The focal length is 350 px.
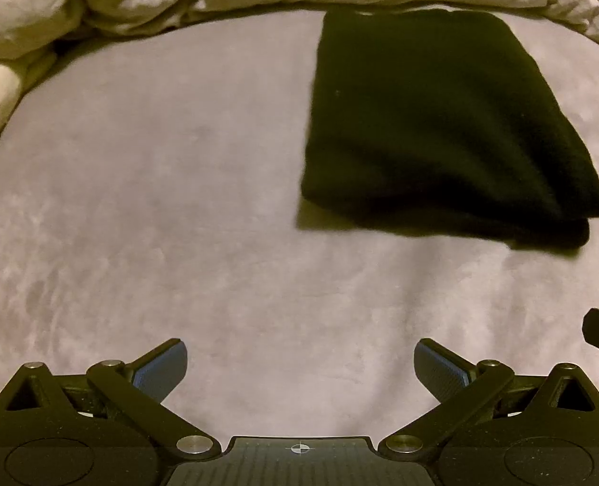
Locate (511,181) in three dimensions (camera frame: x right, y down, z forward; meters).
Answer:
(0.186, -0.056, 0.271)

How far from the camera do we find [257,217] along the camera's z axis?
32.0cm

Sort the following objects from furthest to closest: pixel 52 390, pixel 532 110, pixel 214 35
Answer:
pixel 214 35
pixel 532 110
pixel 52 390

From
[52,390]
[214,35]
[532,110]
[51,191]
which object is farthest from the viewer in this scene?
[214,35]

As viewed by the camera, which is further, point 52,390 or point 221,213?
point 221,213

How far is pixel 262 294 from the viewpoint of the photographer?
289 mm

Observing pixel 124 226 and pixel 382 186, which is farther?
pixel 124 226

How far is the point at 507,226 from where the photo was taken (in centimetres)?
29.0

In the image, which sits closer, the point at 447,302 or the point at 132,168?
the point at 447,302

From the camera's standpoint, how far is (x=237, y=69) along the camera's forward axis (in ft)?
1.360

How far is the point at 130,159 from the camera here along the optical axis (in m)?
0.362

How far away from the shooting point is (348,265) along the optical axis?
29.7 centimetres

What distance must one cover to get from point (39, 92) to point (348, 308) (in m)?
0.607

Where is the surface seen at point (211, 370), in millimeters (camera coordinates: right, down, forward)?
(-70, 101, 264)

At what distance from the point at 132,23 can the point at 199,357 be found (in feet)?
1.744

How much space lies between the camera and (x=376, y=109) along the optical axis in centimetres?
29.8

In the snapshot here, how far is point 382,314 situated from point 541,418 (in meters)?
0.221

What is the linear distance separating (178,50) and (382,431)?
537 millimetres

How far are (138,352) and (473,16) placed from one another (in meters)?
0.521

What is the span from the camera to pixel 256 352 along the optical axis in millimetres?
269

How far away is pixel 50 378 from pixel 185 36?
548 millimetres

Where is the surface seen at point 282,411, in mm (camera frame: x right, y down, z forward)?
(-13, 128, 249)

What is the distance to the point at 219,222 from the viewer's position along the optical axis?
319 mm
